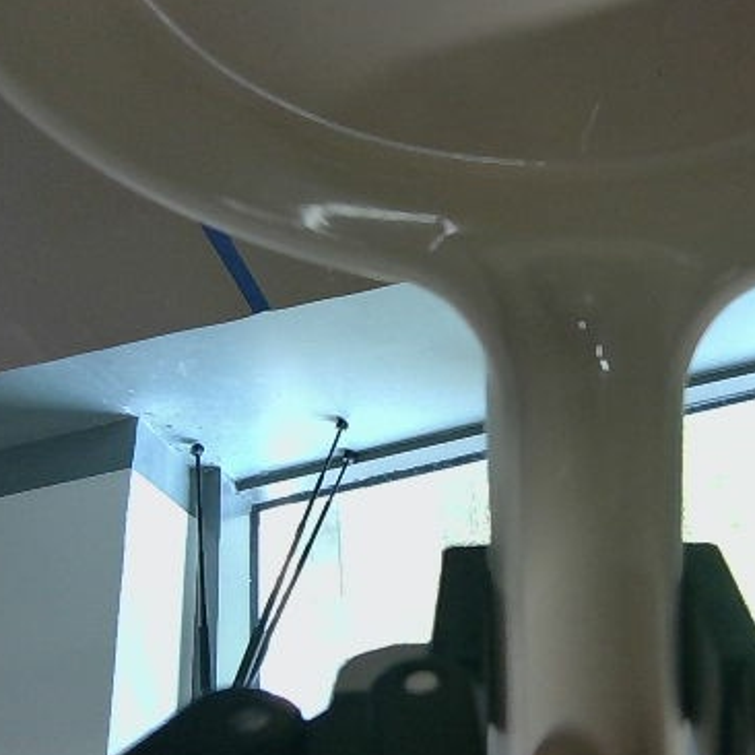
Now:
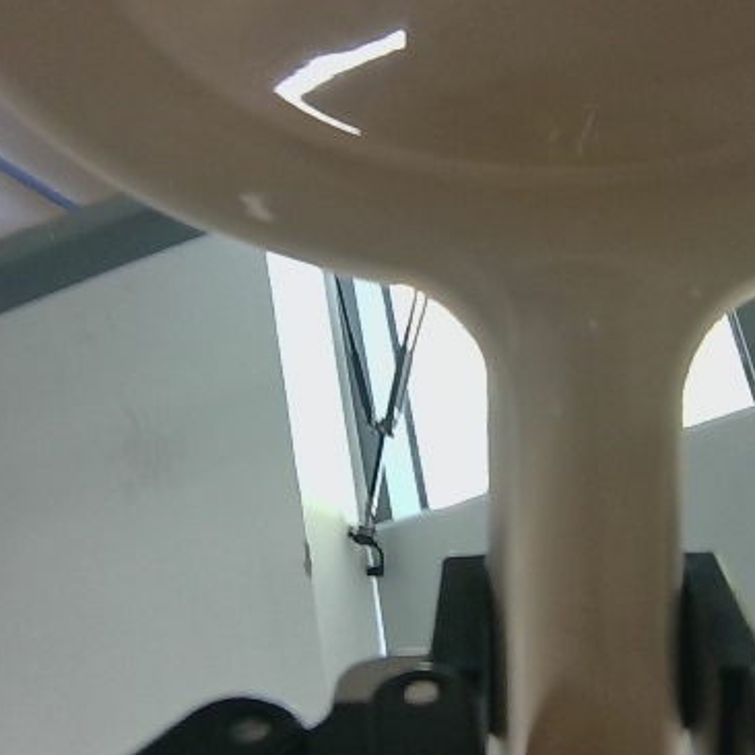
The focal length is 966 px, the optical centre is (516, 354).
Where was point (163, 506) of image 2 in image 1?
out of view
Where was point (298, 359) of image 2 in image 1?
[137, 627]
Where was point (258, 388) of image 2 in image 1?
[83, 657]
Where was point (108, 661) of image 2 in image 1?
out of view
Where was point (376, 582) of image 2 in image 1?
out of view
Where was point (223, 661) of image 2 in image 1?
out of view
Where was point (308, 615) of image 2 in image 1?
out of view
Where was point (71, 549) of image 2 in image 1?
out of view
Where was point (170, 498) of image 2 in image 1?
out of view
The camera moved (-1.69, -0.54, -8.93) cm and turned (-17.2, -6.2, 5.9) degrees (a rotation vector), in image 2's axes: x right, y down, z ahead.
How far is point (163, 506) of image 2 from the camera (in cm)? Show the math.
In image 1: out of view, so can't triangulate
Depth by eye ~ 194.3 cm
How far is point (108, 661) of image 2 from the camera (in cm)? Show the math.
In image 1: out of view, so can't triangulate
Depth by eye ~ 192.5 cm
